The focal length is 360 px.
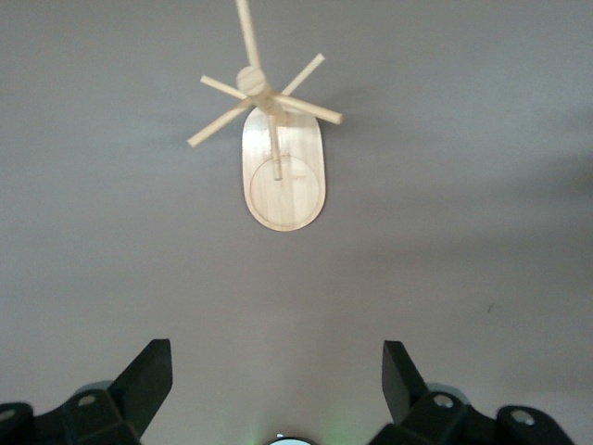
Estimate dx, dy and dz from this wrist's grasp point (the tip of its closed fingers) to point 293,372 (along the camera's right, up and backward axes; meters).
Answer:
(-0.001, -0.212, -0.510)

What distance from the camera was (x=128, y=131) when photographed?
60.8 centimetres

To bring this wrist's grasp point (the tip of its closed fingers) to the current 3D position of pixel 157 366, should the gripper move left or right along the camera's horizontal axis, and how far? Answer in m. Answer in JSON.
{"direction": "left", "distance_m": 0.044}

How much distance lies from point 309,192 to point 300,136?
0.304 feet

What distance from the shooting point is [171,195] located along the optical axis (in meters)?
0.625

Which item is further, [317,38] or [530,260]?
[530,260]

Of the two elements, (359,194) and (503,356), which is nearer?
(359,194)

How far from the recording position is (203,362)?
0.678 meters

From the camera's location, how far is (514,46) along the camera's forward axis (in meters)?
0.565

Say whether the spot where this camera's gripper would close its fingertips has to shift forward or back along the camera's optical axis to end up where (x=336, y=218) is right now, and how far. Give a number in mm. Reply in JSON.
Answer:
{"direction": "forward", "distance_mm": 457}

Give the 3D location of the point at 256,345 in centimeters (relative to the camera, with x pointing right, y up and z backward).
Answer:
(-8.0, -22.1, -66.8)

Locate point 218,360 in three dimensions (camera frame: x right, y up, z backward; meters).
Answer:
(-0.153, -0.252, -0.676)

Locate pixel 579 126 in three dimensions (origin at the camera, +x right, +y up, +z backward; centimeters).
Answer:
(45.8, 16.4, -58.3)

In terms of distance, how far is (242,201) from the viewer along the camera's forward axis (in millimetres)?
623

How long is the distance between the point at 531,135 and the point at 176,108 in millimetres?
591

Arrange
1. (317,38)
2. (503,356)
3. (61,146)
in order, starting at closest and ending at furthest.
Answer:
(317,38) → (61,146) → (503,356)

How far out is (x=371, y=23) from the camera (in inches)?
22.31

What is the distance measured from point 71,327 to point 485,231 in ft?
2.546

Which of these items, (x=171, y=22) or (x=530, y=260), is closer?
(x=171, y=22)

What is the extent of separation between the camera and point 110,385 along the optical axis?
11.5cm

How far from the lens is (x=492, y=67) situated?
571 mm

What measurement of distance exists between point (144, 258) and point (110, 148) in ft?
0.652

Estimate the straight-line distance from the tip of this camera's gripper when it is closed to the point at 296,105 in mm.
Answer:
244

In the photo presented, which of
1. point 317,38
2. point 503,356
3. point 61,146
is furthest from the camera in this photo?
point 503,356

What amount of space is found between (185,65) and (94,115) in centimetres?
17.8

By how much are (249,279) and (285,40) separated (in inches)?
16.03

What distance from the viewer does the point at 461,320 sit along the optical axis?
25.44 inches
